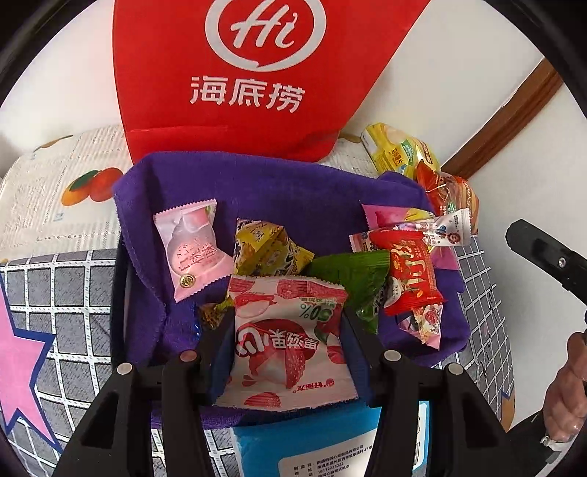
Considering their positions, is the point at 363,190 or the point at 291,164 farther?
the point at 363,190

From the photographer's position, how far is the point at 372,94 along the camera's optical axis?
0.273 meters

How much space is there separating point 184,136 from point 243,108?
0.198 ft

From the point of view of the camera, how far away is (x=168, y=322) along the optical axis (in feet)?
0.449

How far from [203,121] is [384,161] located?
253mm

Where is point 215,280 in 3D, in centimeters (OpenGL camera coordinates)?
(-5.1, -1.8, -14.9)

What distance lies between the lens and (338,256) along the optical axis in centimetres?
16.4

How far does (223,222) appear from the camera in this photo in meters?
0.184

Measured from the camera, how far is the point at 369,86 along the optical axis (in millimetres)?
156

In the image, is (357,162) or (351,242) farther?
(357,162)

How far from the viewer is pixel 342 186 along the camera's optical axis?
0.225 meters

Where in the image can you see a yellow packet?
[267,252]

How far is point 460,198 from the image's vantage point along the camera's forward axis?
0.273 m

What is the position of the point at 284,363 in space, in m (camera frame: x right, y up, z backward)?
(-0.002, -0.048, -0.092)

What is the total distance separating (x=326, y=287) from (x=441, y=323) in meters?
0.184

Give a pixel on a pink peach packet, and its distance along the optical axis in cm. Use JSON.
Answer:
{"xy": [191, 250], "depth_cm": 15.3}

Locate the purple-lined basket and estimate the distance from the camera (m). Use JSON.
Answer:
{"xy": [256, 183], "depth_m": 0.196}

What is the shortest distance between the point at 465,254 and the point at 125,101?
49.9 centimetres

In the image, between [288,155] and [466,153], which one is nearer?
[288,155]

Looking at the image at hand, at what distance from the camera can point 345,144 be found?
31.5 centimetres
